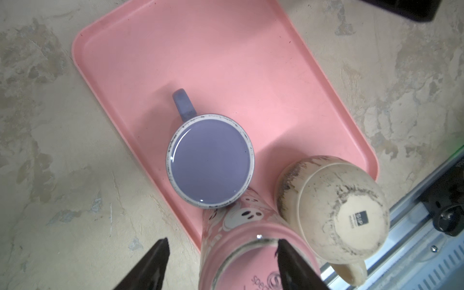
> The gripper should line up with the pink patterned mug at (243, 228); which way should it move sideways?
Right
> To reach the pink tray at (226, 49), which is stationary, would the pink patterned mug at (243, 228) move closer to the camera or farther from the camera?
Farther
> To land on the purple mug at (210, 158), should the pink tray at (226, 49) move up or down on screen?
Down
